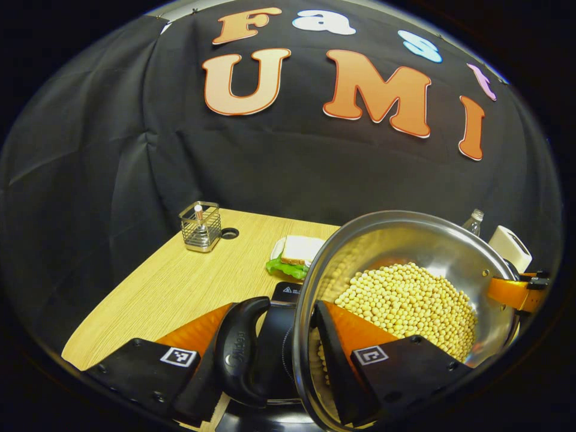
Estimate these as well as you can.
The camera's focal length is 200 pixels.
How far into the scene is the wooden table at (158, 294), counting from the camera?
Maybe 30.7 cm.
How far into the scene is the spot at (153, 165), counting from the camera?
Maybe 67.2 cm.
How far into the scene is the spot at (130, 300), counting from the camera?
Maybe 26.4 cm.
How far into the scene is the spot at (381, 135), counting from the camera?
Maybe 55.0 cm.
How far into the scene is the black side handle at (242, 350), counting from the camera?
Maybe 7.4 cm.
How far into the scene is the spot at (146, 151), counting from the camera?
Maybe 62.7 cm.
